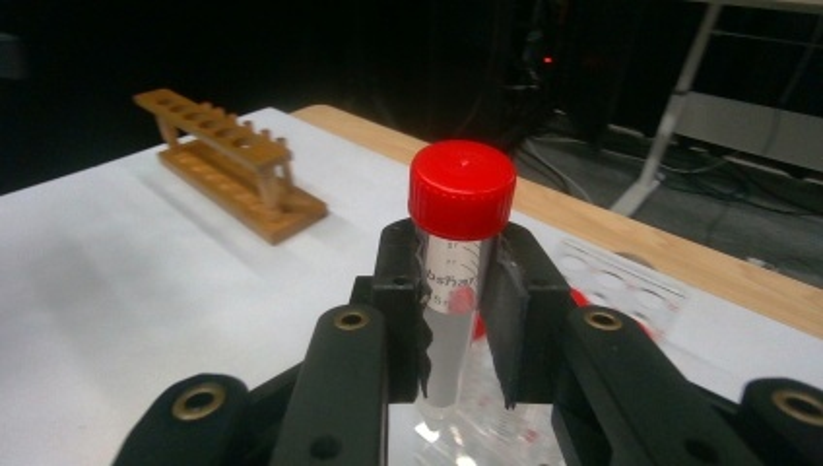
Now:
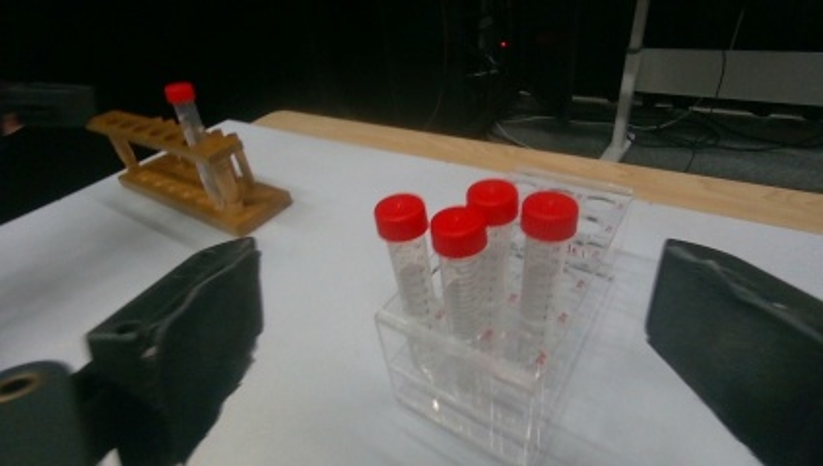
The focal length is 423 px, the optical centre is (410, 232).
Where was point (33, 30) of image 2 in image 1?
out of view
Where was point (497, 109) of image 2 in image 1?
[530, 125]
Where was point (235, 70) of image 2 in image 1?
[279, 46]
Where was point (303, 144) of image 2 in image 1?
[344, 150]
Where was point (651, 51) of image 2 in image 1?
[698, 96]
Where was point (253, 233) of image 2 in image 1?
[287, 243]
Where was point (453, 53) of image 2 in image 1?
[497, 63]
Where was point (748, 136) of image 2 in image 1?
[779, 197]
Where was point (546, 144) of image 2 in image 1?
[573, 169]
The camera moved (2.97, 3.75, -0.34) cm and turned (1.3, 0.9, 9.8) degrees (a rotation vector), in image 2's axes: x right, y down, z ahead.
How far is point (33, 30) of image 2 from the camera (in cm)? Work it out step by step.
Match in image 1: out of view, so can't triangulate
Depth ≈ 88.9 cm
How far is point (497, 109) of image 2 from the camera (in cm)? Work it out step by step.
Match in image 1: (530, 125)
Lens distortion: small
With the camera's turn undone = (530, 125) rotated by (-1.3, -0.9, -9.8) degrees = (503, 117)
Disparity in y = 117 - 109 = 8 px, too small to triangulate
Depth ≈ 196.8 cm
